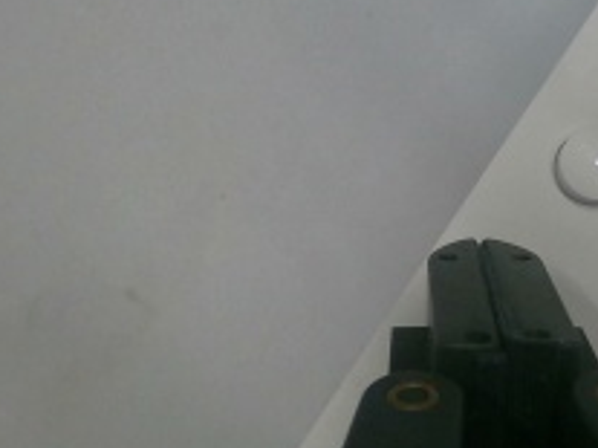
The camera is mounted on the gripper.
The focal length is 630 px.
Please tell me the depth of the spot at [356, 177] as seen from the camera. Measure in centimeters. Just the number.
15.0
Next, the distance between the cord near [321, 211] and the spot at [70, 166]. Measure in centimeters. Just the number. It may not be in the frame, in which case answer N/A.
N/A
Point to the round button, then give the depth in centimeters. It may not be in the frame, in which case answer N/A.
[596, 169], 10.8 centimeters
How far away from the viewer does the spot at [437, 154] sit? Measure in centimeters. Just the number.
14.8
